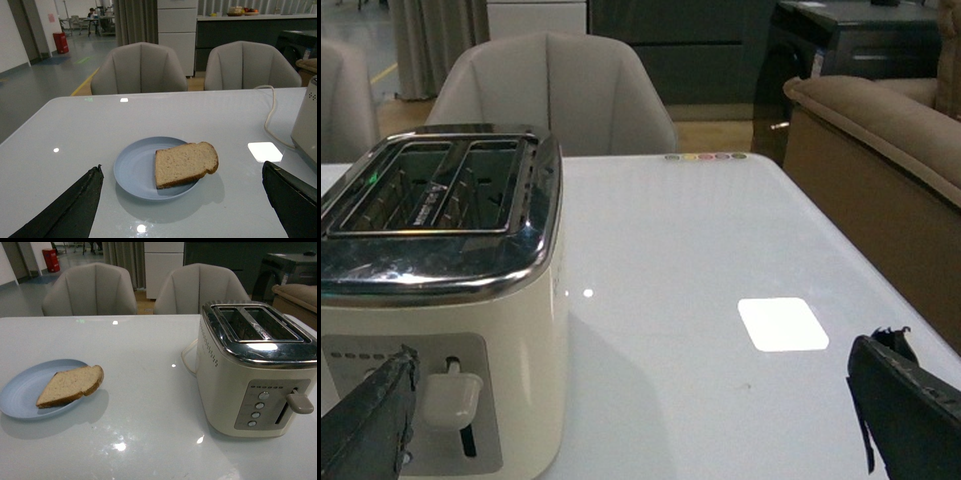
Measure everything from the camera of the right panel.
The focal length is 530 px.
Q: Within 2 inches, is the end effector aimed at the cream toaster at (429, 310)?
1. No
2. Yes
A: 1
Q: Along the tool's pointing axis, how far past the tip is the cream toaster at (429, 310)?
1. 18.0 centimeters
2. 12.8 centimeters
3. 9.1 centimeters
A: 2
